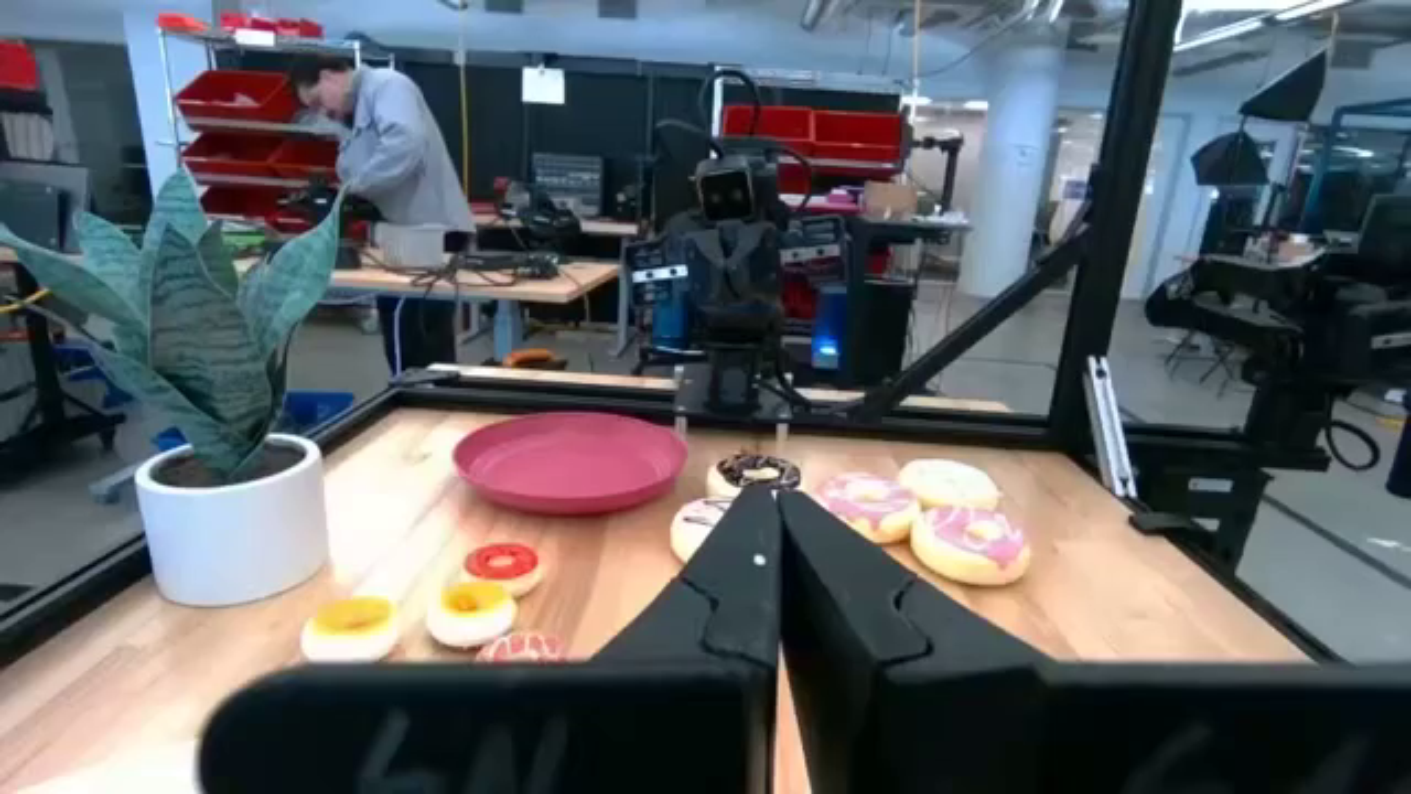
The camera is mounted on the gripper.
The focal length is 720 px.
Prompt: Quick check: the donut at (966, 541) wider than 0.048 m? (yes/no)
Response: yes

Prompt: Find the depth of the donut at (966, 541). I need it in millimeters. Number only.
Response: 493

